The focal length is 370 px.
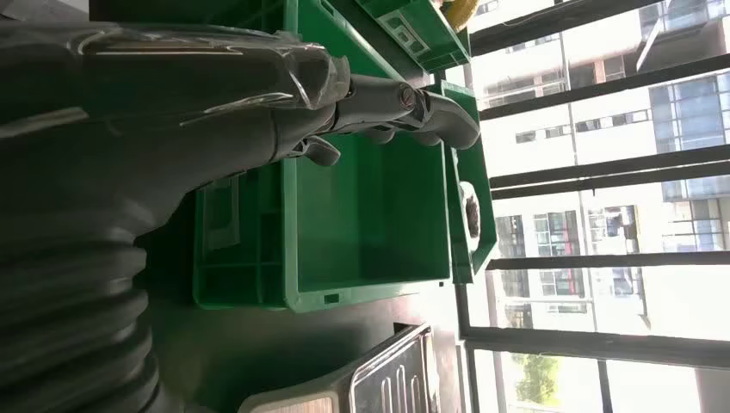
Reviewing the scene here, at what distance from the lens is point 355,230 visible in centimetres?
56.4

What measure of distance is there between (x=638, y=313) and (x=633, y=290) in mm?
123

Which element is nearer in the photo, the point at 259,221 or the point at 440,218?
the point at 259,221

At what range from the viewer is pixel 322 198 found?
1.649 ft

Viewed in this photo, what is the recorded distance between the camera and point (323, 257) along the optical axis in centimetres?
48.3

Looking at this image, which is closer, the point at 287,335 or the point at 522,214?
the point at 287,335

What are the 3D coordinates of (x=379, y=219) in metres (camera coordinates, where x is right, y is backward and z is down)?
(0.020, -0.619, 0.016)

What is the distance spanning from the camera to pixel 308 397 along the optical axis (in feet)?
1.102

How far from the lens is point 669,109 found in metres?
2.039

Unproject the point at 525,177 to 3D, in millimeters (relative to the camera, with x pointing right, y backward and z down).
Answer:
(1002, -2341, -205)

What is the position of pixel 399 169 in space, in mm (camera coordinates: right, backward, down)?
(54, -636, -70)

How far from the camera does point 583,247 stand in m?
2.148

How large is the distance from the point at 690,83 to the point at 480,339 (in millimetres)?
1877

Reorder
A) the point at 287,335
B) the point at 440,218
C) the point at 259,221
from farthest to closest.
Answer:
the point at 440,218, the point at 287,335, the point at 259,221

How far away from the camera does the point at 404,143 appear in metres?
0.640

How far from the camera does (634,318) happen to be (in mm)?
1974

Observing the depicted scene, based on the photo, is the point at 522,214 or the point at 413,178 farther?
the point at 522,214

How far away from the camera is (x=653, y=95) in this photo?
2080 mm

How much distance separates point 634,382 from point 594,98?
64.69 inches

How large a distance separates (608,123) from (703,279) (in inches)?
37.83

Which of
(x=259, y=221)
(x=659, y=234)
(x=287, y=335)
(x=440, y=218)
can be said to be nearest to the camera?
(x=259, y=221)

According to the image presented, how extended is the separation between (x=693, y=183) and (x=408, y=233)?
214.4 centimetres

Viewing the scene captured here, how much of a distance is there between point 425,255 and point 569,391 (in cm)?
222.9
